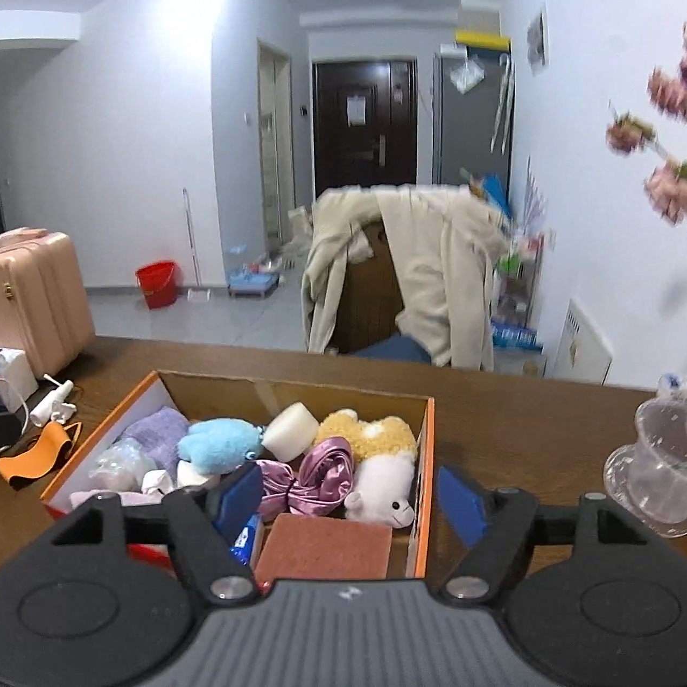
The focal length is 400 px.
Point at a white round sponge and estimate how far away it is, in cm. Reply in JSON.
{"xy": [291, 432], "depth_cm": 38.7}
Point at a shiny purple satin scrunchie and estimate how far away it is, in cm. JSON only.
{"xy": [318, 475], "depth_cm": 34.1}
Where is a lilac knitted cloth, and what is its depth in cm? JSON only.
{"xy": [156, 429], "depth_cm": 39.2}
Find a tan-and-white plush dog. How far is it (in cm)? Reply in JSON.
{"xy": [377, 450], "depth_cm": 35.7}
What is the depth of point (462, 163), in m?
2.42
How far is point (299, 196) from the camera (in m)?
3.95
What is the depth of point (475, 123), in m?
2.24
